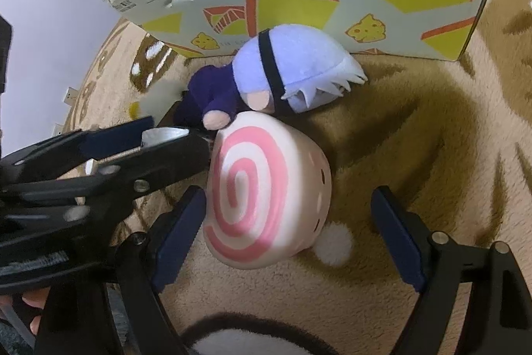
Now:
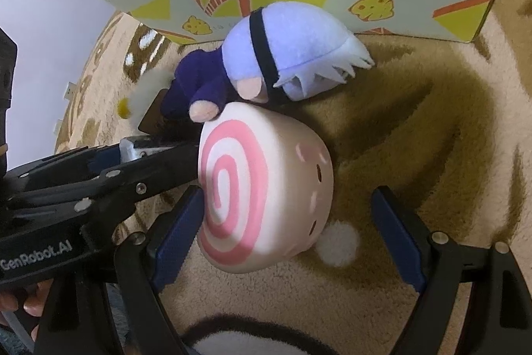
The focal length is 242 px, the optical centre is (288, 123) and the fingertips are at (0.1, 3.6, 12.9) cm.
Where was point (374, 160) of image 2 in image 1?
[367, 168]
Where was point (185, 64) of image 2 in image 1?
[198, 78]
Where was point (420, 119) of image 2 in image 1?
[408, 131]
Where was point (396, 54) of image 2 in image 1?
[387, 73]
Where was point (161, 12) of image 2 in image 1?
[172, 27]
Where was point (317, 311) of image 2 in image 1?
[314, 309]
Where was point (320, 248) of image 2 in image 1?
[317, 248]
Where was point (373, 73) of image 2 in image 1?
[366, 89]
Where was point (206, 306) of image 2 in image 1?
[206, 306]
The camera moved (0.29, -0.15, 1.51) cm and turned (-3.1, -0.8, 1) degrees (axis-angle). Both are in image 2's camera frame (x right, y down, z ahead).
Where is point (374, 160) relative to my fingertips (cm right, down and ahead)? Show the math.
Match in image 1: (367, 168)
Lens distortion: small
Corrected for the turn = (367, 168) rotated by (3.1, 0.8, -1) degrees = (371, 153)
Parallax in y = 153 − 160 = -7 px, too small to triangulate
Estimated depth ≈ 12.2 cm
Right of the camera ≈ 4.6 cm
Down from the camera ≈ 2.0 cm
From the fingertips = (right, down, depth) − fingertips = (4.6, 2.0, 12.2) − (0.1, 3.6, 12.9) = (4.5, -1.6, -0.7) cm
Between the fingers? no
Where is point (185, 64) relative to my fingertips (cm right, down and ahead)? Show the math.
Match in image 1: (198, 78)
Lens distortion: too large to triangulate
Estimated depth ≈ 11.3 cm
Right of the camera ≈ -5.3 cm
Down from the camera ≈ -3.0 cm
From the fingertips = (right, down, depth) − fingertips = (-5.3, -3.0, 11.3) − (0.1, 3.6, 12.9) = (-5.4, -6.6, -1.6) cm
Between the fingers? no
